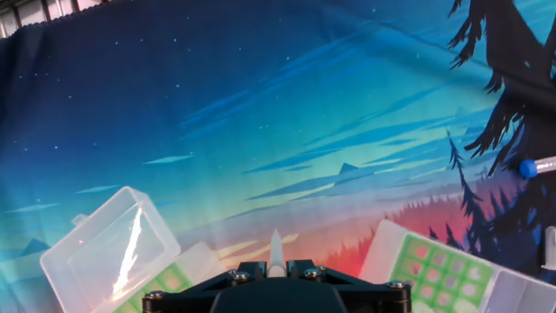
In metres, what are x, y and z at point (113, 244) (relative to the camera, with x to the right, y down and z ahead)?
(-0.205, 0.110, 0.510)

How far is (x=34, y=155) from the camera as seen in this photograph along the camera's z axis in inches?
21.30

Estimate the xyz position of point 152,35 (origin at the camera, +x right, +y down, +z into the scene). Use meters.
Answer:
(-0.165, -0.158, 0.537)

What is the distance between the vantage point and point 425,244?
0.388 meters

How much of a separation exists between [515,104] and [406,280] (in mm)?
283

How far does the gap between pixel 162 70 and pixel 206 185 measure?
161 mm

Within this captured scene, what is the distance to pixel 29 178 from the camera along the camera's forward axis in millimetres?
541

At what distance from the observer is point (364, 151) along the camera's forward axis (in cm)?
52.4

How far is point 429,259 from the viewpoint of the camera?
1.270ft

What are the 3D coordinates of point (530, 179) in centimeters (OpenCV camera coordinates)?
(31.9, 3.0, 51.5)

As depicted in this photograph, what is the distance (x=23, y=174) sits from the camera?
1.774 ft

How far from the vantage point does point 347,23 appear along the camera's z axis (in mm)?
525

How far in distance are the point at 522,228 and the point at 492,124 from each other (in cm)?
13.8

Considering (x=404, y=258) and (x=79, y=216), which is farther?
(x=79, y=216)

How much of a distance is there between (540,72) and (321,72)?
10.84 inches

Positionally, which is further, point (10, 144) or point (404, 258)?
point (10, 144)

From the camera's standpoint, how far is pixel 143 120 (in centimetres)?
53.7

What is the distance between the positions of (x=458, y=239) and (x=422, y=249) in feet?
0.523

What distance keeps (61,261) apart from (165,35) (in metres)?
0.303

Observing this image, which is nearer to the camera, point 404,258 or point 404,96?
point 404,258

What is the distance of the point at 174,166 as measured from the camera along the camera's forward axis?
1.754 feet
